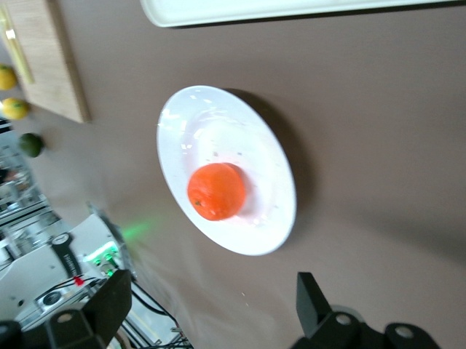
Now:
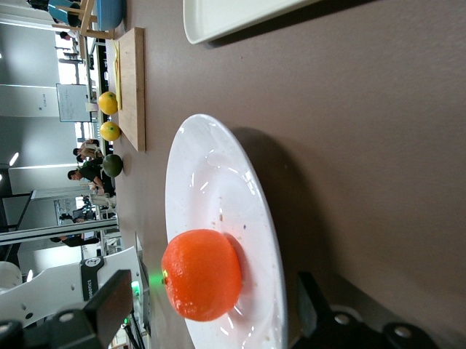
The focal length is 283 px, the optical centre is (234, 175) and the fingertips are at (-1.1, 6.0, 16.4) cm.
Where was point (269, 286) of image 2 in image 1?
[267, 183]
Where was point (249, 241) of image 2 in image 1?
[245, 161]
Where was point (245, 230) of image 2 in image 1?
[241, 156]
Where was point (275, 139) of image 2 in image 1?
[254, 94]
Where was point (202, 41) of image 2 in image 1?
[175, 26]
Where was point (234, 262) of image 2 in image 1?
[238, 177]
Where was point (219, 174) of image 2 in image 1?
[209, 125]
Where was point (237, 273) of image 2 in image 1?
[240, 184]
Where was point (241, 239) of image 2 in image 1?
[238, 162]
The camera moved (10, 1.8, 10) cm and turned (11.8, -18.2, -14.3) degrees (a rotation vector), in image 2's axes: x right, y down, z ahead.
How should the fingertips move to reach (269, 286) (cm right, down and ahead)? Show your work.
In image 1: (267, 183)
Lens distortion: small
Without the rotation = (267, 183) rotated by (-11.8, 18.2, 14.3) degrees = (356, 267)
Disparity in x = 356 - 269 = 87 px
Pixels from centre = 356 - 234 = 122 px
Depth = (focal length · move right - pixels from centre · move ahead) / disparity = (283 · 10 - 122 · 10) / 87 = (2830 - 1220) / 87 = 1610 / 87 = 18.5 cm
Right of the camera = (x - centre x) · depth / focal length = (269 - 234) · 18.5 / 283 = 2.3 cm
Down from the camera = (y - centre y) · depth / focal length = (286 - 175) · 18.5 / 283 = 7.3 cm
From the fingertips = (right, down, depth) - fingertips = (2.3, 7.3, 18.5) - (-1.1, 6.0, 16.4) = (3.4, 1.3, 2.1) cm
Between the fingers? no
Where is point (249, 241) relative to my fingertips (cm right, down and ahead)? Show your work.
In image 1: (245, 161)
Lens distortion: small
Without the rotation = (245, 161) rotated by (-11.8, 18.2, 14.3) degrees = (335, 236)
Disparity in x = 335 - 249 = 86 px
Pixels from centre = 335 - 234 = 101 px
Depth = (focal length · move right - pixels from centre · move ahead) / disparity = (283 · 10 - 101 · 10) / 86 = (2830 - 1010) / 86 = 1820 / 86 = 21.2 cm
Right of the camera = (x - centre x) · depth / focal length = (249 - 234) · 21.2 / 283 = 1.1 cm
Down from the camera = (y - centre y) · depth / focal length = (241 - 175) · 21.2 / 283 = 4.9 cm
From the fingertips = (right, down, depth) - fingertips = (1.1, 4.9, 21.2) - (-1.1, 6.0, 16.4) = (2.2, -1.1, 4.8) cm
Between the fingers? no
